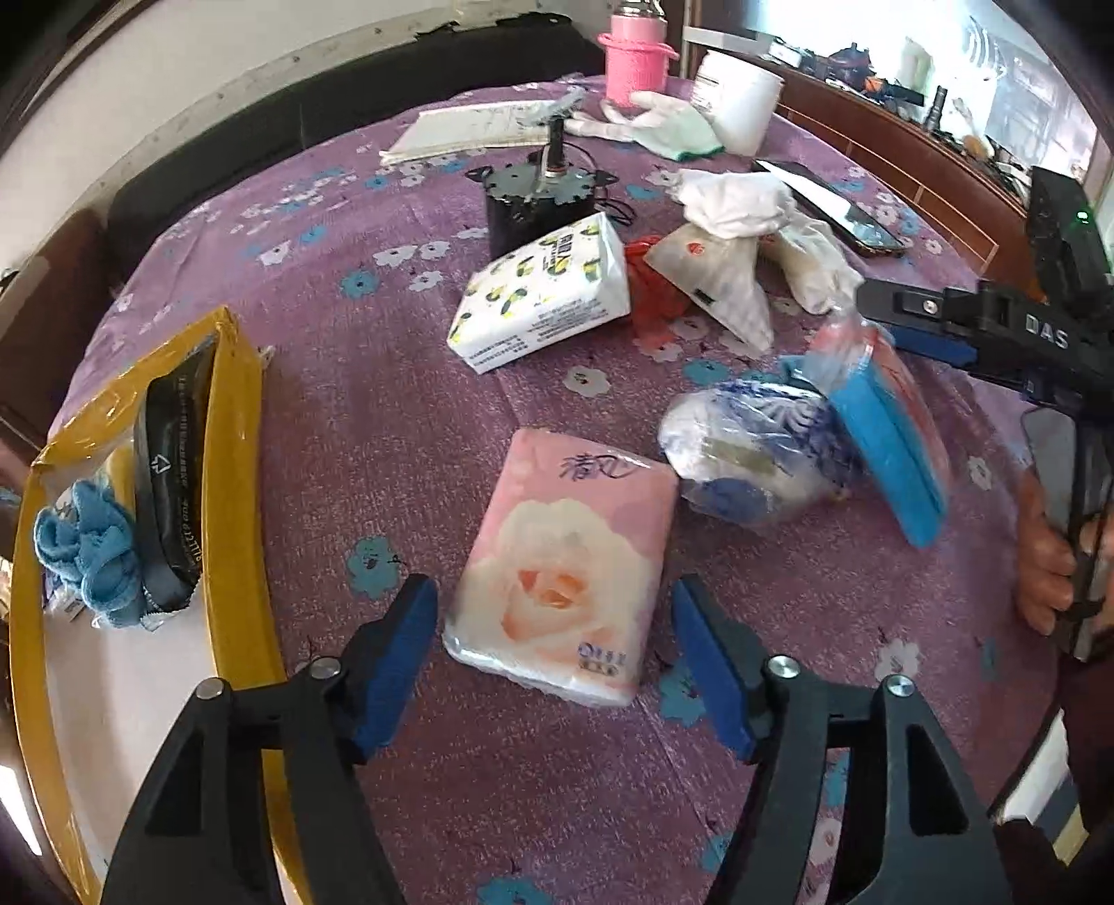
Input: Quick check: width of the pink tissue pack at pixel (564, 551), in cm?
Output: 5.3
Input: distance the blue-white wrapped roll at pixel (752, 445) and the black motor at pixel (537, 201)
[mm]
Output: 141
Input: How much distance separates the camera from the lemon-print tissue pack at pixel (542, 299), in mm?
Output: 150
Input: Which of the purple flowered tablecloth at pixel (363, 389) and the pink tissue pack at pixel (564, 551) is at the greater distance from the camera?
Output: purple flowered tablecloth
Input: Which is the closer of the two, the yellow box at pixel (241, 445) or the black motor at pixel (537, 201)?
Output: yellow box
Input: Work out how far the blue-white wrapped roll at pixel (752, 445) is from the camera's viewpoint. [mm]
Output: 132
